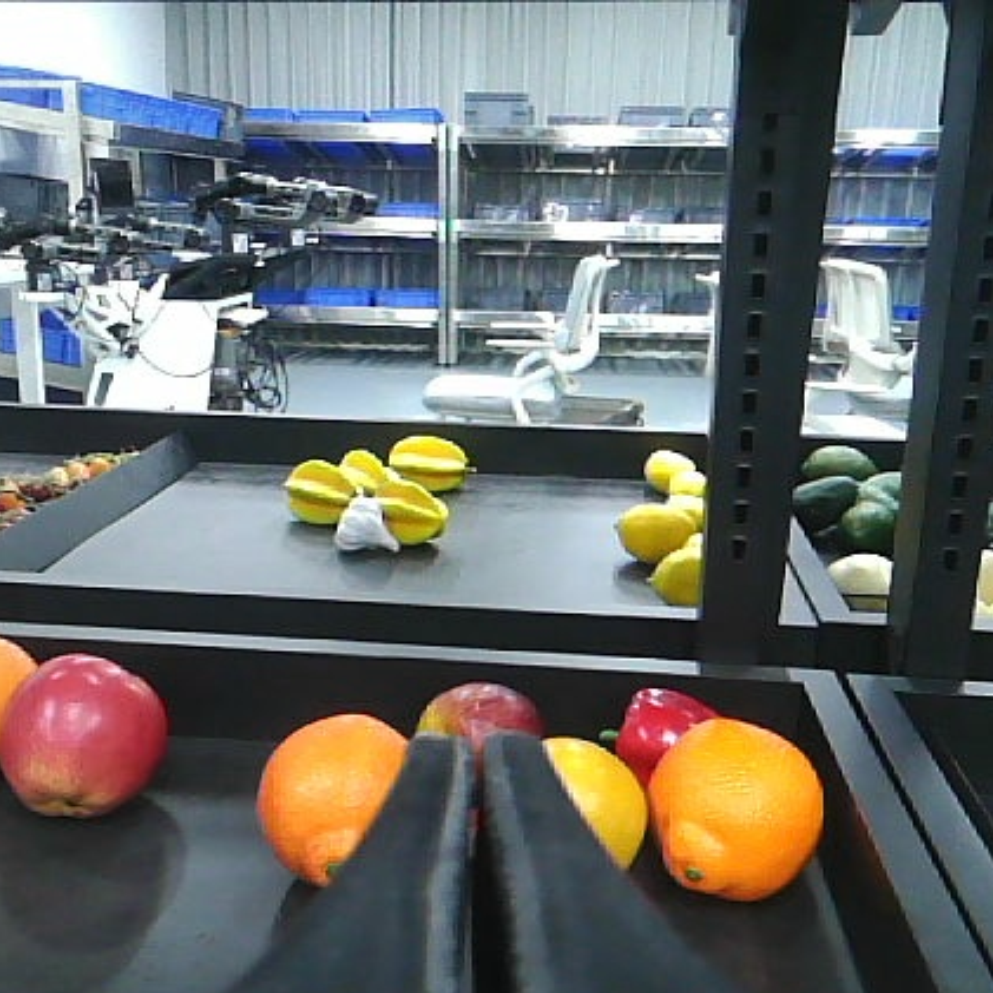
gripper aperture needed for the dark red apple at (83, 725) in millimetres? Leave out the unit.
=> 91
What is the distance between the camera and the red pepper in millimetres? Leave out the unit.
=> 711
